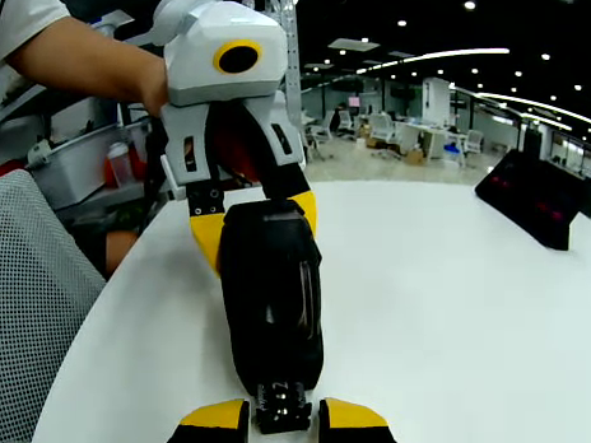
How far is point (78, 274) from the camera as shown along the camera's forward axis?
0.674 ft

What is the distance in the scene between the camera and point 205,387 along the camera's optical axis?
4.91 inches

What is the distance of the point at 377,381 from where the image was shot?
127mm

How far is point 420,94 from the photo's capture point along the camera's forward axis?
5.13m

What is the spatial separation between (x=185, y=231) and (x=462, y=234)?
353mm

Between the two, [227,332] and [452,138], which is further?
[452,138]

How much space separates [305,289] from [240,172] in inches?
4.88

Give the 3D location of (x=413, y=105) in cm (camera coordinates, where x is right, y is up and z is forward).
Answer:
(261.7, 270.8, 527.0)

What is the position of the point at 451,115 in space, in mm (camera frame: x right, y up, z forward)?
(3356, 2450, 4856)

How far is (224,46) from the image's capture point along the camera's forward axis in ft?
0.40

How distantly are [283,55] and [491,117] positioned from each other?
6.33 m

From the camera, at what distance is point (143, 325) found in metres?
0.17

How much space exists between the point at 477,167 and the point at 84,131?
17.063ft

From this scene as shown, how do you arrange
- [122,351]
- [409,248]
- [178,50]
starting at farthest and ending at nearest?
1. [409,248]
2. [122,351]
3. [178,50]

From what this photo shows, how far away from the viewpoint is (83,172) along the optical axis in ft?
2.86

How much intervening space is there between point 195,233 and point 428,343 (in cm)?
16.6

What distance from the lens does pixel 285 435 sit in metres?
0.10

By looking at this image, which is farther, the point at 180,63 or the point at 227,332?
the point at 227,332

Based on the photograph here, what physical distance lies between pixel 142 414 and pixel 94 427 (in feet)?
0.11

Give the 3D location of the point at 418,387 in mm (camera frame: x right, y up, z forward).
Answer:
(72, -91, 120)

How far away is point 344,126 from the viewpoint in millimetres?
5407

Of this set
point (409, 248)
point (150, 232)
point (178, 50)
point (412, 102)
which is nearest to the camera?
point (178, 50)

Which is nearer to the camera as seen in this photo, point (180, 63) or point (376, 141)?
point (180, 63)
